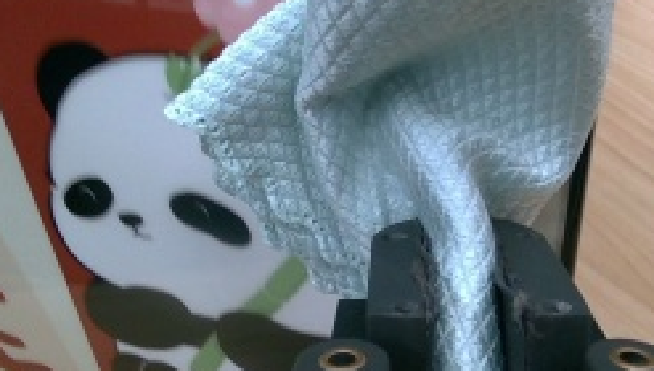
The distance separating the cloth at (443, 64) and the board at (6, 184) is roughly 13.4 cm.
The board at (6, 184) appears at a camera distance of 17.0 cm.
Weighing the point at (356, 290) against the cloth at (443, 64) for camera distance, the nearer is the cloth at (443, 64).
